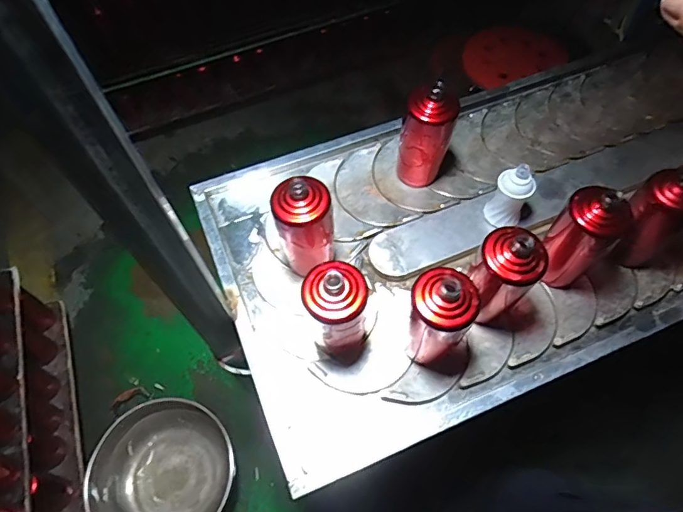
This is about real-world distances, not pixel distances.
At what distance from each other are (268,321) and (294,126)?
156.3cm

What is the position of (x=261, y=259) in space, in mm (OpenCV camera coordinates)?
(-134, 6, 811)

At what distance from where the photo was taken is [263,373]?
720 millimetres

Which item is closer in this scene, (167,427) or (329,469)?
(329,469)

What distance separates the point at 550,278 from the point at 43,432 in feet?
4.005

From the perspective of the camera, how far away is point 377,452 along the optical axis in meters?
0.658

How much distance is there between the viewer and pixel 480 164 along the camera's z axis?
911 millimetres

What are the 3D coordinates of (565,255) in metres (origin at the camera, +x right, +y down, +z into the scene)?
(0.362, -0.001, 0.781)

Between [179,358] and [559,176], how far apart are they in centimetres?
121.5

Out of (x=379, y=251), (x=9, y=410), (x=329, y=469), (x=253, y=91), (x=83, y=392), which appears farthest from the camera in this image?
(x=253, y=91)

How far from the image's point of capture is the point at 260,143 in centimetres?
214.2

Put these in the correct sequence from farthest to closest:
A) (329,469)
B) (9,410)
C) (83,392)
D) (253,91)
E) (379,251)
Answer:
(253,91), (83,392), (9,410), (379,251), (329,469)

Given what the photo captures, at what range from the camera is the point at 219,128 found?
2018 millimetres

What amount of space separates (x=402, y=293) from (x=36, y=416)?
1008mm

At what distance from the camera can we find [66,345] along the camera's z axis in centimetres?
140.2

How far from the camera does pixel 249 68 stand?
1.986m

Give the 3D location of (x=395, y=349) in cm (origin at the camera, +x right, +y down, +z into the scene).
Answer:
(8.6, 15.1, 77.8)

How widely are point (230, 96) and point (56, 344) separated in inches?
45.28

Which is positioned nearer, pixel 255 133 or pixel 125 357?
pixel 125 357

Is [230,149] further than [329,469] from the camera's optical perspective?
Yes

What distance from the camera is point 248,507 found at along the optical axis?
1255 millimetres

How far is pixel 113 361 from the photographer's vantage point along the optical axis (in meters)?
1.675

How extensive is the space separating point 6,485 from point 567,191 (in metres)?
1.232
